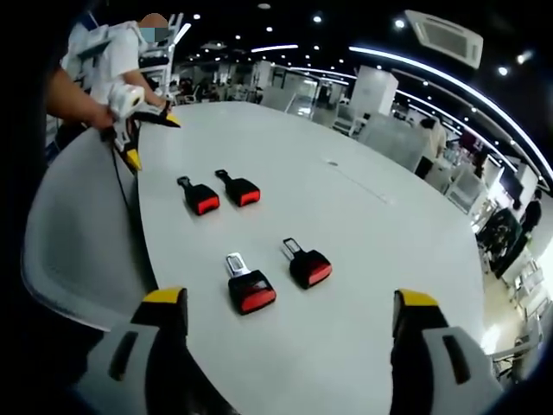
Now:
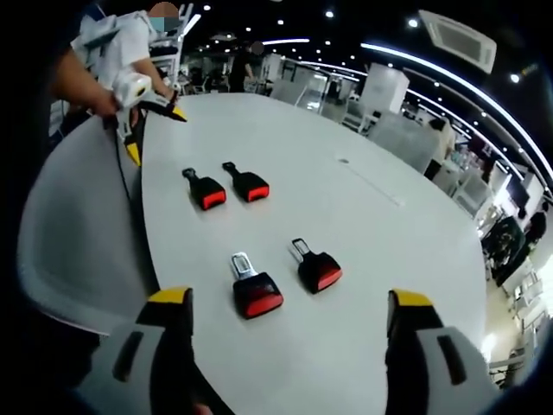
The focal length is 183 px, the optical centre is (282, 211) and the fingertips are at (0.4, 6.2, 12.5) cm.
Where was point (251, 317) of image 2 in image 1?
[246, 313]
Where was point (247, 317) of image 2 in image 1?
[242, 313]
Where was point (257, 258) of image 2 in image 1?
[251, 257]
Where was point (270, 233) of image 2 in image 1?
[262, 235]
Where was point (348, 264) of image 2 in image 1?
[337, 262]
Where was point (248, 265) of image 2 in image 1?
[241, 264]
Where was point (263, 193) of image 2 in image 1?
[254, 197]
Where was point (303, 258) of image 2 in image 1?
[294, 255]
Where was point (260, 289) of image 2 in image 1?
[254, 286]
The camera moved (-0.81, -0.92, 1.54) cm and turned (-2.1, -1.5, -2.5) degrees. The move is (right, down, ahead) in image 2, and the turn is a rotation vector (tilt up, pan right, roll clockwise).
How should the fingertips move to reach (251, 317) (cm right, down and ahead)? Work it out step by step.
Match in image 1: (246, 313)
Lens distortion: too large to triangulate
Depth: about 18.6 cm
Right of the camera: about -3.5 cm
Down from the camera: about 12.4 cm
Offset = (right, down, depth) - fingertips = (-3.5, 12.4, 18.6) - (0.4, 6.2, 12.5) = (-3.9, 6.2, 6.1) cm
Would closing now pinch that exact spot? no
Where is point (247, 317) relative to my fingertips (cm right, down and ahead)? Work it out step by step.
Match in image 1: (242, 313)
Lens distortion: too large to triangulate
Depth: about 18.4 cm
Right of the camera: about -4.0 cm
Down from the camera: about 12.3 cm
Offset = (right, down, depth) - fingertips = (-4.0, 12.3, 18.4) - (0.4, 6.2, 12.5) = (-4.4, 6.1, 5.9) cm
Would closing now pinch that exact spot? no
